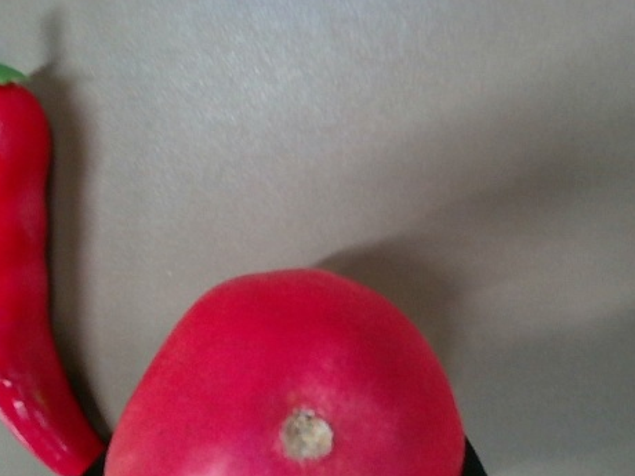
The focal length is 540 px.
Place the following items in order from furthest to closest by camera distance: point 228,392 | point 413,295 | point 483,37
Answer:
point 413,295 → point 483,37 → point 228,392

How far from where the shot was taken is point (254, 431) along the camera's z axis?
9.3cm

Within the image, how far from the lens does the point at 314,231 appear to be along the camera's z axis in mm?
154

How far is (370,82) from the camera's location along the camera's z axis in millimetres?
140

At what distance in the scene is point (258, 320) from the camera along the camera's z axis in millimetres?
103

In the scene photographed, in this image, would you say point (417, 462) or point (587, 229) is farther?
point (587, 229)

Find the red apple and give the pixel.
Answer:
(286, 432)

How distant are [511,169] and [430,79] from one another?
31mm

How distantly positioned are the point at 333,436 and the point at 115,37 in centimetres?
12.8

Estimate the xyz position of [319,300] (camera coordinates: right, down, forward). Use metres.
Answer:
(0.000, 0.012, 0.107)

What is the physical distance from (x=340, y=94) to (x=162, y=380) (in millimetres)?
85

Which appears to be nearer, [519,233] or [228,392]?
[228,392]

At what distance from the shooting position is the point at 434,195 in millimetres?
143

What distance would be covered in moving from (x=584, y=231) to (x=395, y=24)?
72 millimetres

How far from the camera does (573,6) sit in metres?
0.124

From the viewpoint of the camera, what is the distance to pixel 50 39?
16.3cm

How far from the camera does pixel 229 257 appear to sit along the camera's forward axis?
0.537ft

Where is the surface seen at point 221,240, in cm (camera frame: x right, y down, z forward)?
(-2.9, 0.1, 16.3)
